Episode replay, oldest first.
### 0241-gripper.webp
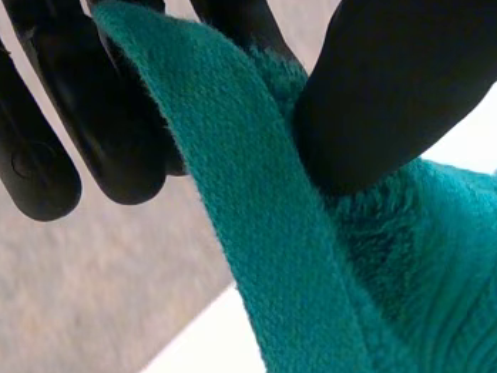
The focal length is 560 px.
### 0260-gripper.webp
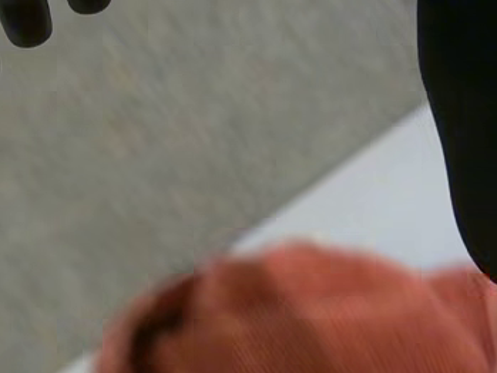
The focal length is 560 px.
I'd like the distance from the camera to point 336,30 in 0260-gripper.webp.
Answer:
57.8 cm
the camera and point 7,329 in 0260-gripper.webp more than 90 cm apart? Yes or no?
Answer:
No
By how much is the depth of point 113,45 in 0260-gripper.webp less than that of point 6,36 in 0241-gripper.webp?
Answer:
9.9 cm
